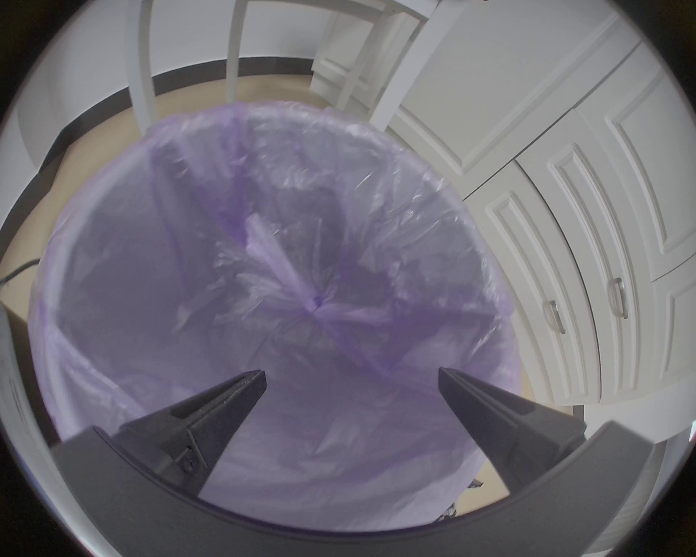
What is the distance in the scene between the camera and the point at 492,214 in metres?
0.38

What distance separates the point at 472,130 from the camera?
0.31 m

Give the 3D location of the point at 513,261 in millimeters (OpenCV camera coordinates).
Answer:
(422, -45, 382)

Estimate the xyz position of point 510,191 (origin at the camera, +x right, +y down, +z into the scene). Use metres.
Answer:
(0.368, -0.199, 0.316)

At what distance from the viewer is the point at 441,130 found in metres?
0.36

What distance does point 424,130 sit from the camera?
39.3 centimetres

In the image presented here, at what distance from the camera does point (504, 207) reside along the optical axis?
347 millimetres

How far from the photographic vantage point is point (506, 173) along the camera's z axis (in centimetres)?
30.3

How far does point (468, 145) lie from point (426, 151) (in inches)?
4.63

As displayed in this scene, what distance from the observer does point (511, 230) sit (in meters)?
0.36

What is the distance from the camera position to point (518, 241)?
0.35 m

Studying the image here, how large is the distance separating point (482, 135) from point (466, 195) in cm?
15.3

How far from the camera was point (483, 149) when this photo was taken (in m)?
0.32

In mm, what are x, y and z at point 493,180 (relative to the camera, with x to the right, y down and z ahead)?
(338, -229, 336)
